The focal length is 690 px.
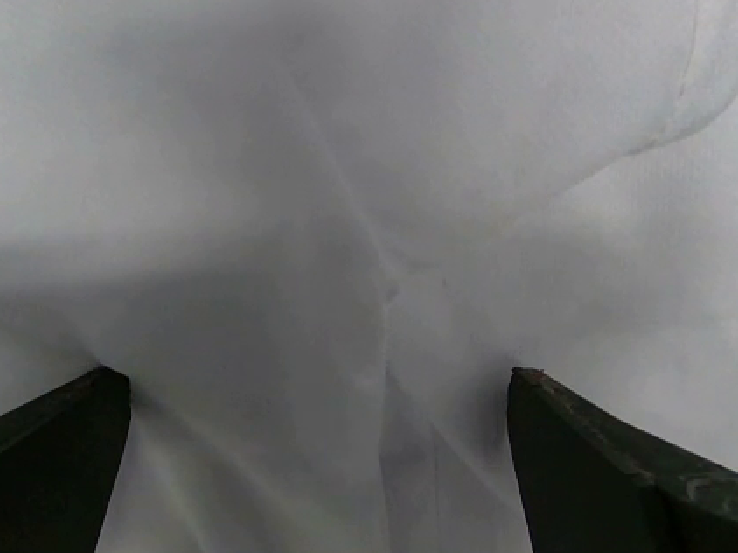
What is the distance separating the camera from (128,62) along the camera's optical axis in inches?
4.93

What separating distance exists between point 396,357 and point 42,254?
0.074 meters

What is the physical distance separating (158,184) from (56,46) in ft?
0.098

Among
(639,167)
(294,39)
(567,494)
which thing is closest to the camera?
(567,494)

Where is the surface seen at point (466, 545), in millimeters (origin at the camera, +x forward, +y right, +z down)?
(170, 24, 67)

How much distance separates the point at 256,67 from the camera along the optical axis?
0.129 m

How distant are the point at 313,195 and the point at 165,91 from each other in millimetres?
33

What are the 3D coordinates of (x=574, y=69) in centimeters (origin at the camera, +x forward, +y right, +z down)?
(14.0, 4.1, -4.1)

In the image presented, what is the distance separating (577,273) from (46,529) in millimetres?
116

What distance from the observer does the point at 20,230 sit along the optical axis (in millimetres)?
129

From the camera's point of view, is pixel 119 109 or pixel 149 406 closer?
pixel 119 109

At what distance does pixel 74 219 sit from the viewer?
0.423 ft

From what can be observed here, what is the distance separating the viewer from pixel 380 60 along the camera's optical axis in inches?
5.21

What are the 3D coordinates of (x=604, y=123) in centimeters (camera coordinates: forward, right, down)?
(14.5, 4.8, -3.1)

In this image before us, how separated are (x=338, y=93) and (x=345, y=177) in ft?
0.052

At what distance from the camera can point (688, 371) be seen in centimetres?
16.9

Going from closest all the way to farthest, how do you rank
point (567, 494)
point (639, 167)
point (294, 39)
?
1. point (567, 494)
2. point (294, 39)
3. point (639, 167)

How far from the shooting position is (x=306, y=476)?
15.4 centimetres

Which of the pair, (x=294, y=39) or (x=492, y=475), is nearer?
(x=294, y=39)

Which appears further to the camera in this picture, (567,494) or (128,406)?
(128,406)

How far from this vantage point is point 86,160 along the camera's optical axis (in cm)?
12.7

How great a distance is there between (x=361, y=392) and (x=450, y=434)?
0.025 metres

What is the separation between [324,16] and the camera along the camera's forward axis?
129 mm
